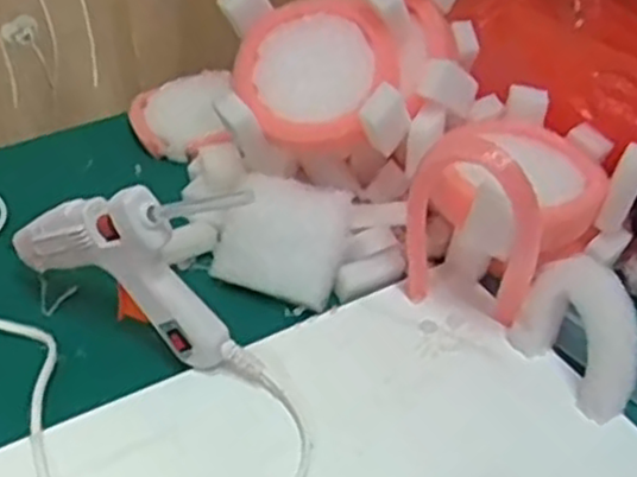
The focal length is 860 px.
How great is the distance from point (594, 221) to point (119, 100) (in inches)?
19.14

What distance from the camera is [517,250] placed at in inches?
18.88

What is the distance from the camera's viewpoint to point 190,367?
494 mm

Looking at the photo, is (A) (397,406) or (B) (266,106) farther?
(B) (266,106)

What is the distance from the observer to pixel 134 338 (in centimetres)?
51.1

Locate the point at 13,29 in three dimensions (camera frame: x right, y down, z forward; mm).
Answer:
(-267, -184, 746)

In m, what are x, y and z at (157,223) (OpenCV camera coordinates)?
(-0.084, -0.008, 0.448)

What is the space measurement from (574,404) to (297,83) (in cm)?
24.8

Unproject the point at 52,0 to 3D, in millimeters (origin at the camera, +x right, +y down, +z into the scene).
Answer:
(-234, -210, 751)

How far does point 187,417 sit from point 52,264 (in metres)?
0.123

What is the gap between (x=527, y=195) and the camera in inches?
17.74

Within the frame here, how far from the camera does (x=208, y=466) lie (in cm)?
44.8

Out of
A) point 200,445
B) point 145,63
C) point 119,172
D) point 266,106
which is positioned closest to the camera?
point 200,445

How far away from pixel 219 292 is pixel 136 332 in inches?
2.52

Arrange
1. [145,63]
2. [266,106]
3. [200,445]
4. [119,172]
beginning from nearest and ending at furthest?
[200,445]
[266,106]
[119,172]
[145,63]

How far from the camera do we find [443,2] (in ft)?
1.861

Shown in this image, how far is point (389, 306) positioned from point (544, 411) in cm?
11.1

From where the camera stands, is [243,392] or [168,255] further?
[168,255]

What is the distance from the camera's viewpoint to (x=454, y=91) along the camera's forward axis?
52.9 cm

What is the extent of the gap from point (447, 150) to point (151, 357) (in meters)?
0.210

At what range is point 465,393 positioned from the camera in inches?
19.14

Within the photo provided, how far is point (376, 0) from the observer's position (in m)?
0.527
